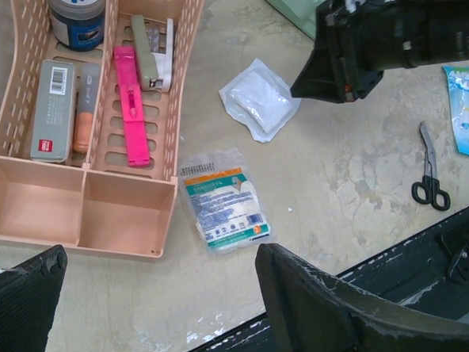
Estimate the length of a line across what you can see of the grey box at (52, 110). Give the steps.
Actual size ≈ 3.6 cm
Opposite edges: (35, 109), (73, 113)
Size in pixels = √((73 - 35)² + (113 - 109)²) = 38 px
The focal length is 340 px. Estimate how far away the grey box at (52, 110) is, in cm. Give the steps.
Depth = focal length · actual size / size in pixels = 340 · 3.6 / 38 = 32.2 cm
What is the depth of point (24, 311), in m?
0.110
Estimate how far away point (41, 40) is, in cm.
38.7
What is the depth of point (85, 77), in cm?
40.8
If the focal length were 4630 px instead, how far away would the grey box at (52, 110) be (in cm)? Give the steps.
Depth = focal length · actual size / size in pixels = 4630 · 3.6 / 38 = 438.6 cm
